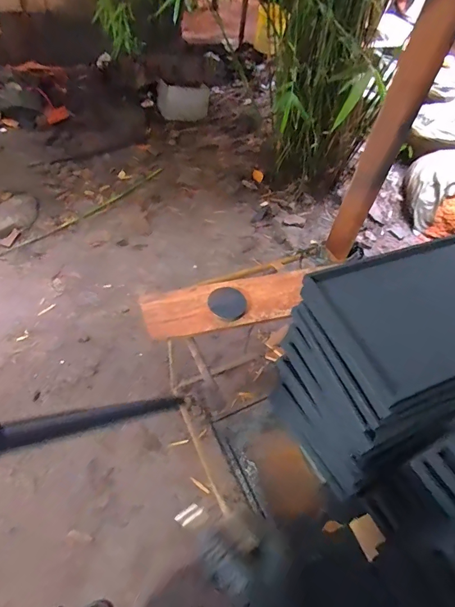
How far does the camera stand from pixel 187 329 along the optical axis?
3.442 ft

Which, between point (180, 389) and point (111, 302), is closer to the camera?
point (180, 389)

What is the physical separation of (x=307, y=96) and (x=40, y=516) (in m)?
2.529

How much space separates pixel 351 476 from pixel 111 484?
1149 mm

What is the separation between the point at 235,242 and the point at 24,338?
52.74 inches

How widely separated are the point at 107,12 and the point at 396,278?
7.549 feet

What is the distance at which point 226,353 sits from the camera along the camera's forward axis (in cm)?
187.8

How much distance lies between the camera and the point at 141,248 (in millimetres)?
2399

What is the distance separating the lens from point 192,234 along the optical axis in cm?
252.9

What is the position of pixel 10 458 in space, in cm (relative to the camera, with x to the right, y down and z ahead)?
(-86.5, 61.9, 145.5)

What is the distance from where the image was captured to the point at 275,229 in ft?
8.477

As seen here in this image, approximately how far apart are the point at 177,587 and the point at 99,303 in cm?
136.4

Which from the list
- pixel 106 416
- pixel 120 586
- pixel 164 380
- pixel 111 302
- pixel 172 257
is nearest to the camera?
pixel 106 416

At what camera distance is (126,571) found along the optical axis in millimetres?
1320

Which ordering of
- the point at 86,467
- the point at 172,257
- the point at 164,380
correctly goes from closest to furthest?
the point at 86,467, the point at 164,380, the point at 172,257

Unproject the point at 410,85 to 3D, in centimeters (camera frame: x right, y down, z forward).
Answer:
(36.6, -43.6, 73.2)

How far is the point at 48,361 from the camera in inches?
72.09

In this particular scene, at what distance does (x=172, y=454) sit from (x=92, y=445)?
33.0 centimetres

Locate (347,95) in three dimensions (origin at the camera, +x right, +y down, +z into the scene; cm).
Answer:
(79.6, -138.1, 242.4)

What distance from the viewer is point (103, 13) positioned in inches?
81.06

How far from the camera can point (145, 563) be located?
1331 mm

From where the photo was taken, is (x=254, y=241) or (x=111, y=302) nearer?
(x=111, y=302)

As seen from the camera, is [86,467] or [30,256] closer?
[86,467]
